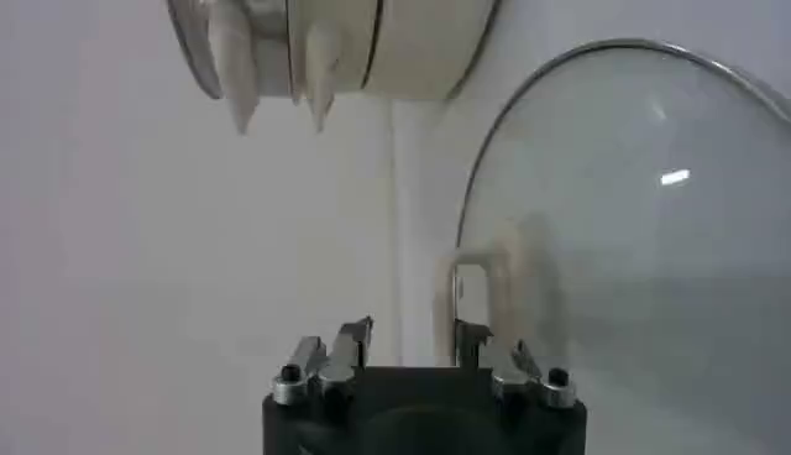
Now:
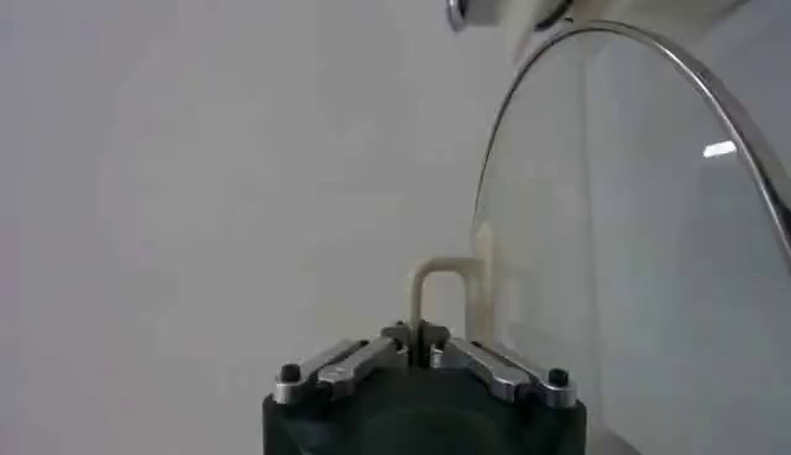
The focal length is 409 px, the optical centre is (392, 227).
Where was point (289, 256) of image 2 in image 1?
[67, 303]
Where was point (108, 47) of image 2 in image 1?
out of view
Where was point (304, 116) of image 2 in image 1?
[97, 155]
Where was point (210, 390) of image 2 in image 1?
out of view
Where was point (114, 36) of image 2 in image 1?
out of view
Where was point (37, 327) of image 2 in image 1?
out of view
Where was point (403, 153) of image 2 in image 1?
[206, 197]
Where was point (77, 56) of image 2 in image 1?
out of view
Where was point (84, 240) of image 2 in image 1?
out of view
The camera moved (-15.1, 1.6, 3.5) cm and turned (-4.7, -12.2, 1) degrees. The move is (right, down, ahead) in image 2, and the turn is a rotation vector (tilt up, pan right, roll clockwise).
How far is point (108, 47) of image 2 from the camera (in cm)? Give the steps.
Match in image 1: out of view, so can't triangulate
Depth ≈ 56.8 cm
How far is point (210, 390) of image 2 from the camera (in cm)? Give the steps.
Match in image 1: out of view, so can't triangulate
Depth ≈ 55.1 cm
